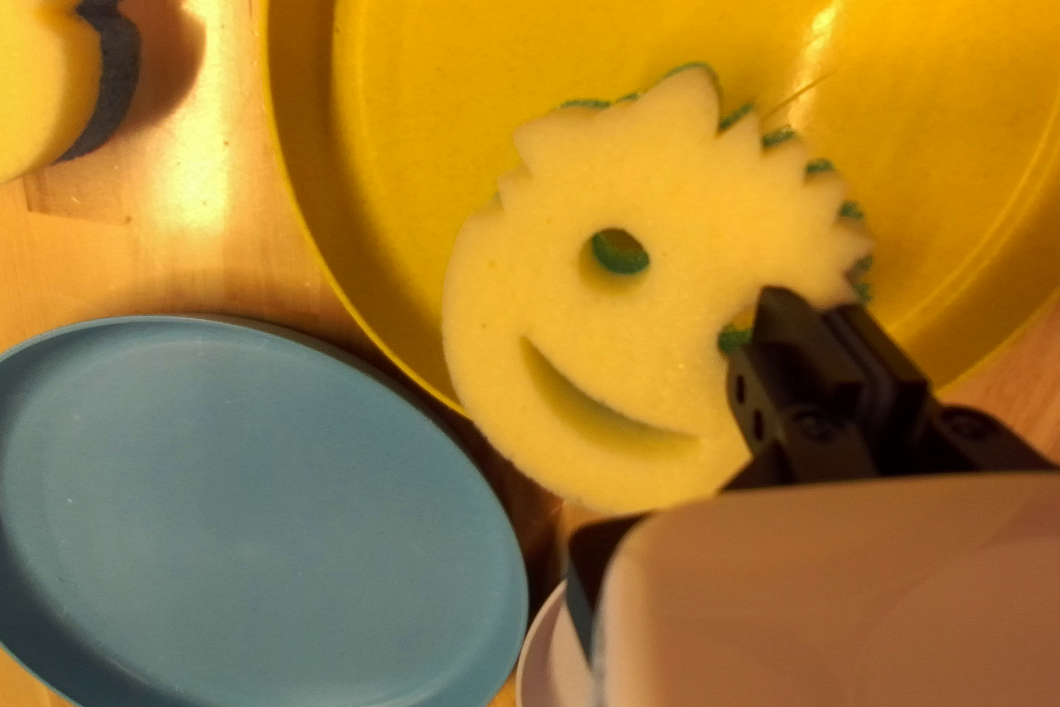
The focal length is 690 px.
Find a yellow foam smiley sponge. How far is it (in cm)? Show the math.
Location: (659, 327)
Opposite edges: (520, 469), (750, 110)
Apparent span = sqrt((750 - 520)^2 + (469 - 110)^2) = 426 px
Real span ≈ 9.4 cm
Depth = focal length * real span / apparent span = 690 * 9.4 / 426 = 15.2 cm
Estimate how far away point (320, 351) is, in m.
0.241
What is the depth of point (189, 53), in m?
0.220
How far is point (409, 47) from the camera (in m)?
0.213
